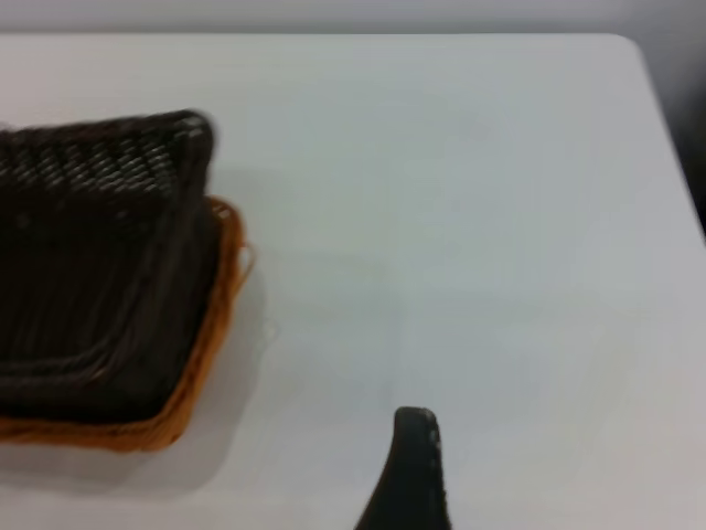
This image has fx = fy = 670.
Operator: What's the depth to the nested baskets at pixel (111, 277)?
1: 82.3 cm
2: 127.6 cm
3: 53.1 cm
Robot: 3
Operator: depth from camera for the spot at pixel (353, 286)
1: 93.7 cm
2: 163.1 cm
3: 53.9 cm
4: 283.8 cm
Robot: 3
Operator: Which of the spot at pixel (173, 463) and the spot at pixel (305, 54) is at the greater distance from the camera?
1: the spot at pixel (173, 463)
2: the spot at pixel (305, 54)
Robot: 2
Operator: Tell me how far into the scene the spot at pixel (510, 244) sits, measured from the camera.
1: 111.4 cm
2: 55.8 cm
Robot: 2
Operator: How far does the spot at pixel (238, 383) lie from the point of view of this shot?
1: 149.0 cm
2: 49.7 cm
3: 86.1 cm
Robot: 2
Operator: How far into the scene is the spot at pixel (100, 195), counting from the camera?
1: 32.4 cm
2: 50.6 cm
Robot: 2
Operator: Determine the distance from the nested baskets at pixel (111, 277) to the spot at pixel (100, 195).
1: 10.6 cm
2: 6.6 cm
3: 4.2 cm
Robot: 2
